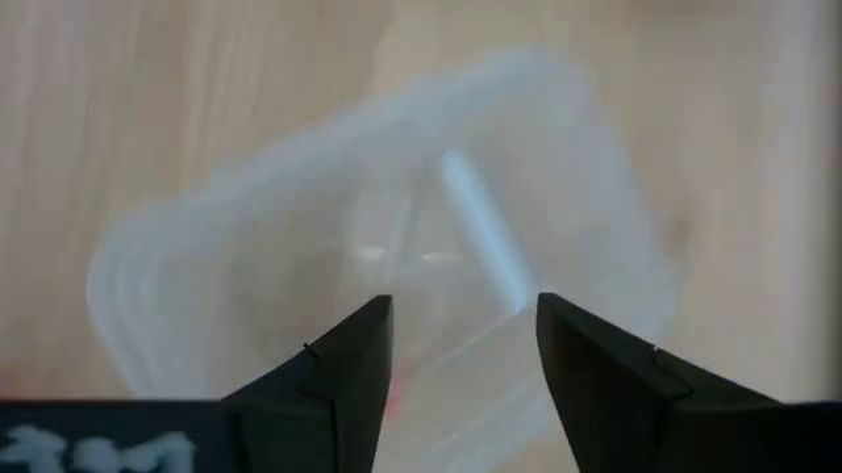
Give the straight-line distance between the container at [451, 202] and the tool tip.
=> 10.7 cm
